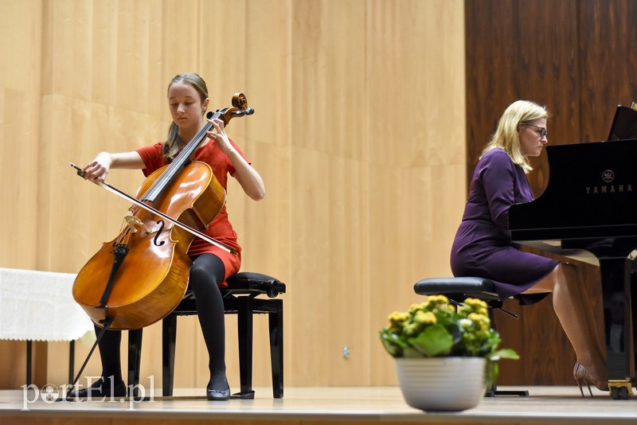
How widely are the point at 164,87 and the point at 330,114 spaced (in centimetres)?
194

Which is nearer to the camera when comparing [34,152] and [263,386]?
[34,152]

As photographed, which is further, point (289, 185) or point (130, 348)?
point (289, 185)

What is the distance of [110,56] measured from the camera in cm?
962

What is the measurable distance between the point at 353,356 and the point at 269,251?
1.18 meters

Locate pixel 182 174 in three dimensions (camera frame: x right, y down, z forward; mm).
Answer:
(-439, -122, 5917)

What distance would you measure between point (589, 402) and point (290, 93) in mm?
6129

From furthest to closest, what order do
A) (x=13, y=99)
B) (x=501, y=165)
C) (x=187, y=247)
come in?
1. (x=13, y=99)
2. (x=501, y=165)
3. (x=187, y=247)

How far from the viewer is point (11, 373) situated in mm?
8758

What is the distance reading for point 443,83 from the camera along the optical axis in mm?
12092

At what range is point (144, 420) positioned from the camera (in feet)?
15.4

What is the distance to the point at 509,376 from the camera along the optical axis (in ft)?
36.8

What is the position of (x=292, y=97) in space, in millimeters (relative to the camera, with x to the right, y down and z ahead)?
(-162, -719, 11426)

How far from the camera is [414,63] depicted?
1230 cm

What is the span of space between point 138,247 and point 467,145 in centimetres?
654

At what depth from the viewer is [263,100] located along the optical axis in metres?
11.2

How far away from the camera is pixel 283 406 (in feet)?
16.8

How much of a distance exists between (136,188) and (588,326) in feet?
13.1

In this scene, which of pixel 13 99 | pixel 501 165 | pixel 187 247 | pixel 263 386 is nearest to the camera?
pixel 187 247

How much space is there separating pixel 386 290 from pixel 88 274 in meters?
6.68

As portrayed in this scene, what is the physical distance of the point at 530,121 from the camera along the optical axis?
23.0ft

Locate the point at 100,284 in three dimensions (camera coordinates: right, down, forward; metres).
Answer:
(-0.66, 0.22, 5.51)
